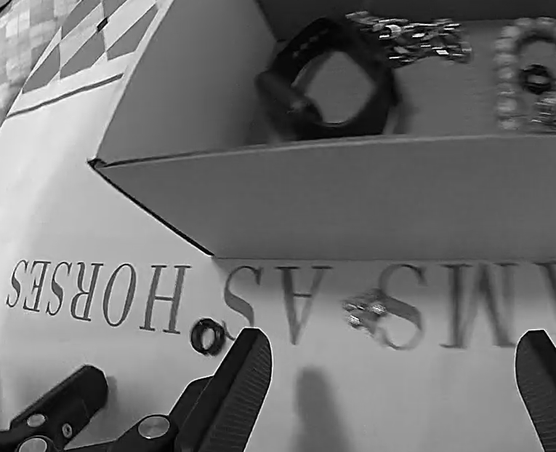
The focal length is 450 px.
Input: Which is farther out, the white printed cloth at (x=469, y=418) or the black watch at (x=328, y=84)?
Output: black watch
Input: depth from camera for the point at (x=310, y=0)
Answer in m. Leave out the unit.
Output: 0.187
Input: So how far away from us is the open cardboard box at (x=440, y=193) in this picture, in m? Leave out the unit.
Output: 0.099
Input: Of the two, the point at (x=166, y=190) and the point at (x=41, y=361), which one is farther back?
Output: point at (x=41, y=361)
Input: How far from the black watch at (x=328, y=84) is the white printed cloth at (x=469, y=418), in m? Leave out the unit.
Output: 0.146
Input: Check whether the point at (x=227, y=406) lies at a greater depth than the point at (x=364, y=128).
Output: no
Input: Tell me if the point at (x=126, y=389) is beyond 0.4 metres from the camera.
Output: no
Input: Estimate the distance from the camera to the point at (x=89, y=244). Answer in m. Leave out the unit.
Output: 0.218
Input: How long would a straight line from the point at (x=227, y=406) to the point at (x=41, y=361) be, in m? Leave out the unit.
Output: 0.167
